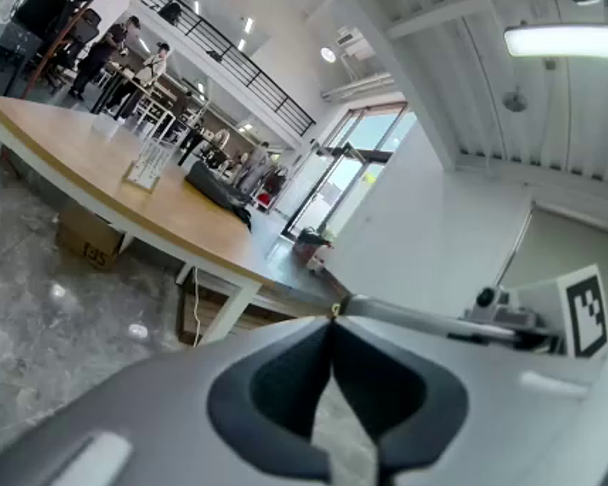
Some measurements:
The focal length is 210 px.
<question>The spot at column 302, row 258 is further than the holder seen at column 143, row 170 by how much (meters)? Return JSON.</question>
<answer>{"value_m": 3.21}</answer>
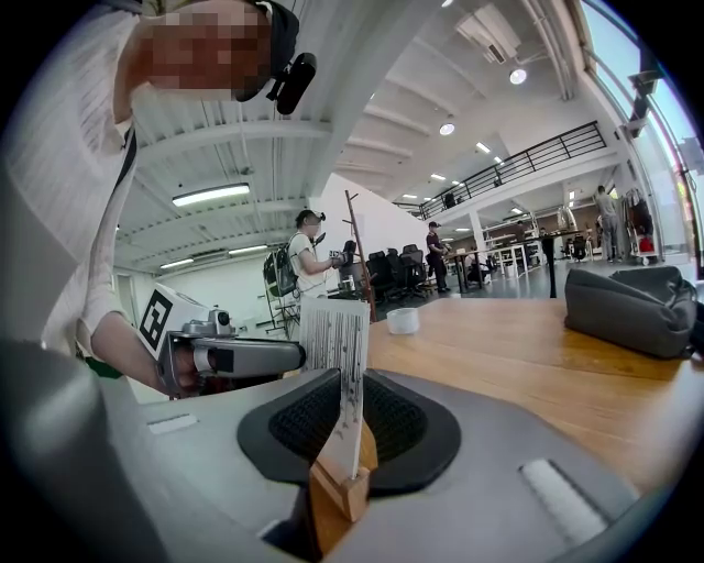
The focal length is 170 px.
<question>The spot at column 277, row 313 is further than the spot at column 281, row 192 by how much (meters)? Return JSON.</question>
<answer>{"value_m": 1.67}</answer>
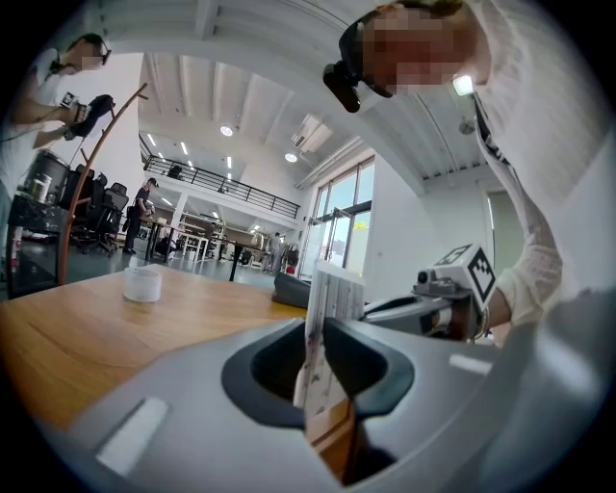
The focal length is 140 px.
<question>The spot at column 336, row 243 is further than the spot at column 420, row 215 by how much (meters)? Return JSON.</question>
<answer>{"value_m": 1.91}</answer>
